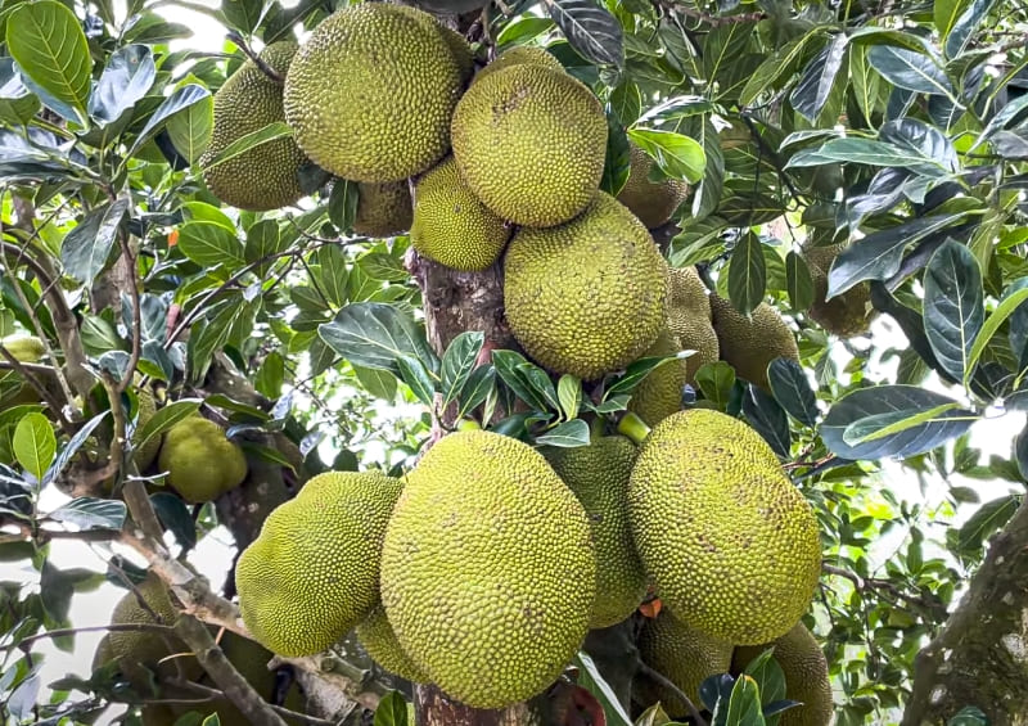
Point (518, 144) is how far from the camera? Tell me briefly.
About 1.63 m.
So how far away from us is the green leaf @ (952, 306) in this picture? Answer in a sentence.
It's about 1.35 m away.
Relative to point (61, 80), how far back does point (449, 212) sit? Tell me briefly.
Just about 0.23 m.
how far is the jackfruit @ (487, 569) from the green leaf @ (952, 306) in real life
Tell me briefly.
Roughly 0.60 m in a straight line.
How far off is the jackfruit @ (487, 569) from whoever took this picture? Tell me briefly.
Close to 1.38 m.
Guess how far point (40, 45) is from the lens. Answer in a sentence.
Point (40, 45) sits about 1.45 m away.
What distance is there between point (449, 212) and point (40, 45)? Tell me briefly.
Straight line: 0.57 m.
